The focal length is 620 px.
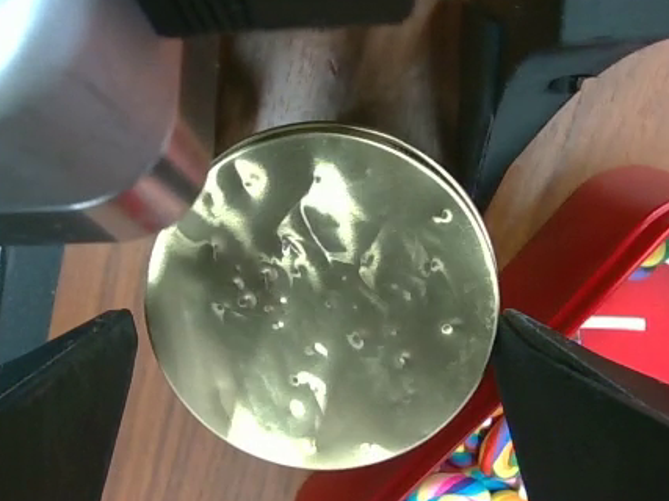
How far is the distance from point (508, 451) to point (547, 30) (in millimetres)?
145

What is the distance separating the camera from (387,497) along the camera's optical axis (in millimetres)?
164

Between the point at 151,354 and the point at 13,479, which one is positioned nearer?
the point at 13,479

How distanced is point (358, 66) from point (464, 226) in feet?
0.255

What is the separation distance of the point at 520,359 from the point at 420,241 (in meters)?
0.033

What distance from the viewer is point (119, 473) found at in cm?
23.2

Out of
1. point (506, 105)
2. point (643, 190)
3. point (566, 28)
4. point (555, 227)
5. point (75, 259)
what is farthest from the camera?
point (75, 259)

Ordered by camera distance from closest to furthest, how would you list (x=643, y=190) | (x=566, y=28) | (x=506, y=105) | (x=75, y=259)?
1. (x=566, y=28)
2. (x=506, y=105)
3. (x=643, y=190)
4. (x=75, y=259)

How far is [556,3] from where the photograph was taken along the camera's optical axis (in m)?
0.083

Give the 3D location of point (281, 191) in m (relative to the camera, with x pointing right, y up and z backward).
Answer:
(-0.012, 0.013, -0.137)

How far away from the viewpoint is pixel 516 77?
0.119m

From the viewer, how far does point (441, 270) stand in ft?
0.454

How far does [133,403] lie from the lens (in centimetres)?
22.5

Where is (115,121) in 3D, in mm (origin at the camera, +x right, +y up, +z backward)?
(-13, 8, -36)

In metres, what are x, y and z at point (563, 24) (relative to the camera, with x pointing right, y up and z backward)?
(0.030, 0.030, -0.082)

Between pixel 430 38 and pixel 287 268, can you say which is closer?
pixel 287 268

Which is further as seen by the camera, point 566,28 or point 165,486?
point 165,486

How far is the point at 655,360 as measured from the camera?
0.656 feet

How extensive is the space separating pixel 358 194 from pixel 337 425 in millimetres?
55

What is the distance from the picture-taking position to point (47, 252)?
8.48 inches

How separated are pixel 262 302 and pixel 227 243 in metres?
0.016

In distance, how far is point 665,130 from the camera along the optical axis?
0.610ft

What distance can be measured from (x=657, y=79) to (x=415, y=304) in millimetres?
108
